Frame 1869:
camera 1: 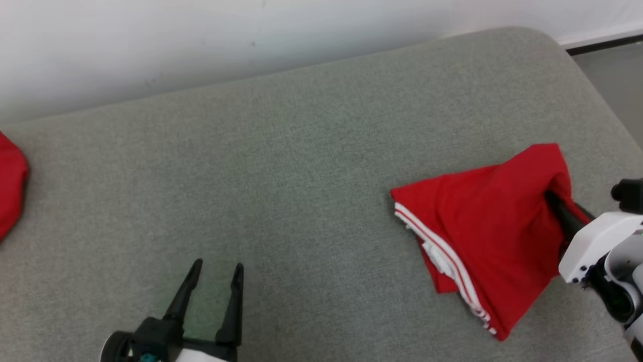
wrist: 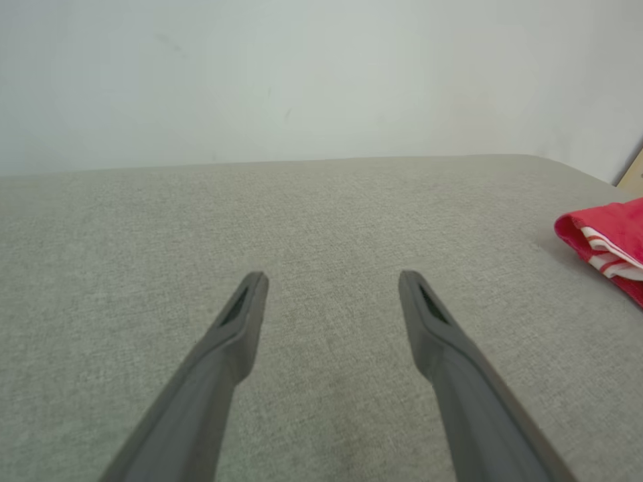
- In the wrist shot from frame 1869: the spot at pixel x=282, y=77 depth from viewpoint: 49.5cm
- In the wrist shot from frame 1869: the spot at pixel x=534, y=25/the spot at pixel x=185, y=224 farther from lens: the spot at pixel x=534, y=25
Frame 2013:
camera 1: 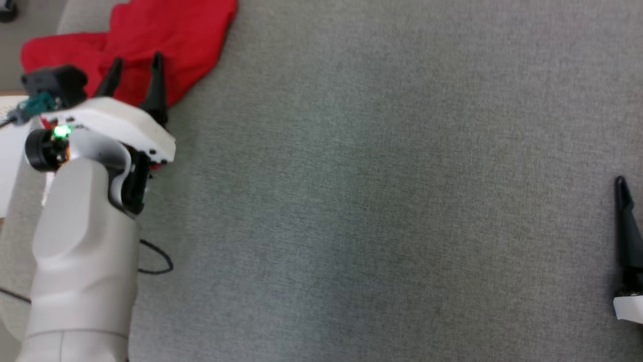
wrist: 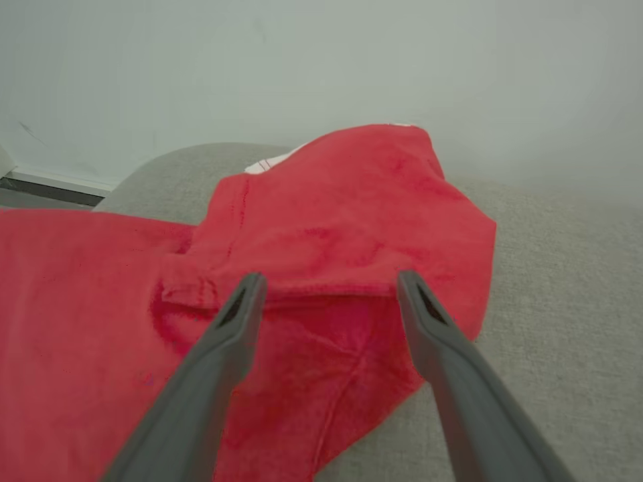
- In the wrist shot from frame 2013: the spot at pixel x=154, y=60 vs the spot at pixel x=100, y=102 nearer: the spot at pixel x=154, y=60
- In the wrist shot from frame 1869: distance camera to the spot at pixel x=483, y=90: 67.4cm
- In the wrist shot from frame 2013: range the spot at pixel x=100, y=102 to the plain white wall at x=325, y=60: 43.1cm
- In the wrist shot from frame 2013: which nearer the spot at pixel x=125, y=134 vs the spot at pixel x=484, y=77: the spot at pixel x=484, y=77
